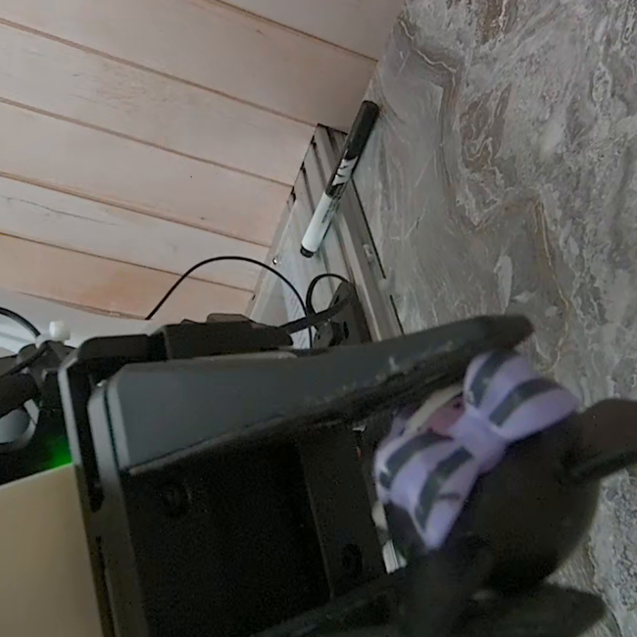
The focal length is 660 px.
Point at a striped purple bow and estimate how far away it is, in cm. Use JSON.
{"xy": [448, 443], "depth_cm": 9.5}
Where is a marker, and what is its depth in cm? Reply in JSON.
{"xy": [369, 108], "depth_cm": 53.7}
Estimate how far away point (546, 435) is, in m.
0.093
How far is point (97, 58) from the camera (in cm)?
60.9
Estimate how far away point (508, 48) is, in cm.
37.4
